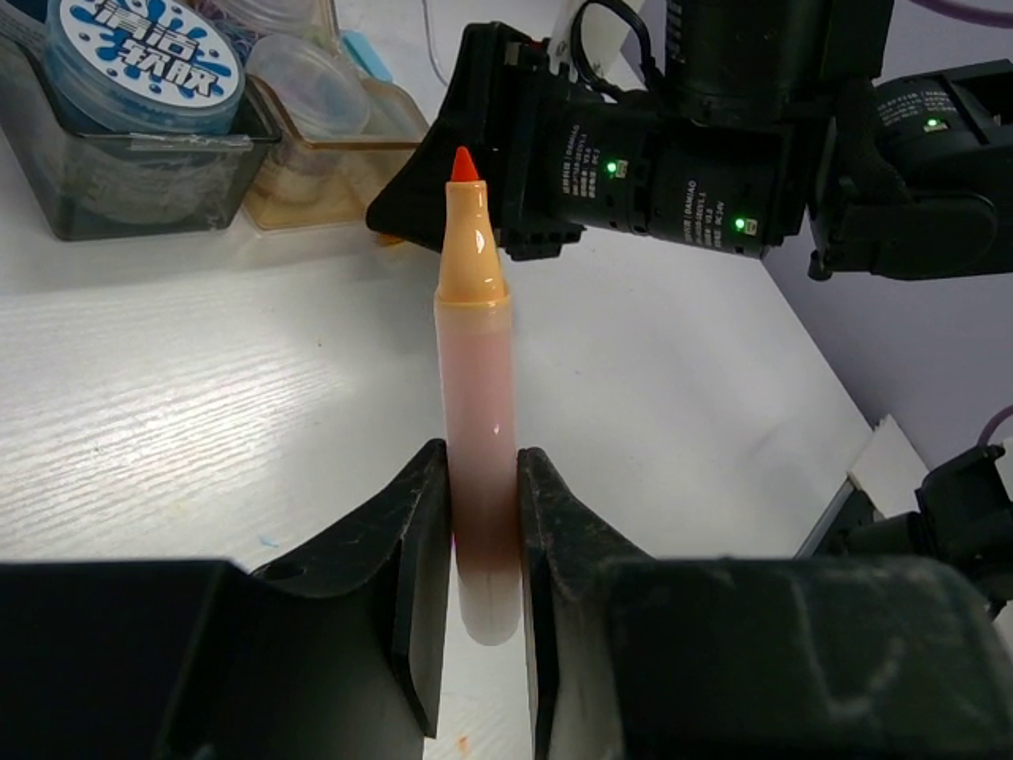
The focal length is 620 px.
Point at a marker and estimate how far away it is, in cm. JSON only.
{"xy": [475, 380], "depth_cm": 11.5}
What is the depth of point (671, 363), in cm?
48.9
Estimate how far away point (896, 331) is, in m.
0.689
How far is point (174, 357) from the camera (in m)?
0.254
